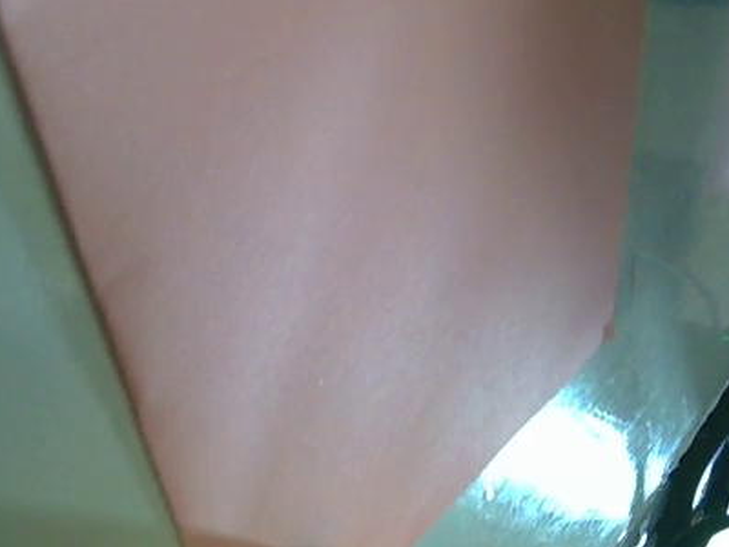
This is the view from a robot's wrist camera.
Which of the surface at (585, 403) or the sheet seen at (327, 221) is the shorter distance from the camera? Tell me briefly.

The sheet seen at (327, 221), I think.

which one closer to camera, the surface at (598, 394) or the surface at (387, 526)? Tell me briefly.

Looks like the surface at (387, 526).

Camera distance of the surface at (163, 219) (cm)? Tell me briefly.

Roughly 5.6 centimetres from the viewpoint.

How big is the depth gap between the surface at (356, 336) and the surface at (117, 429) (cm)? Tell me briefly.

Looks like 2.3 centimetres.

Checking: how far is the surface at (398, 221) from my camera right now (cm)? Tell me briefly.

The camera is 8.2 centimetres from the surface at (398, 221).

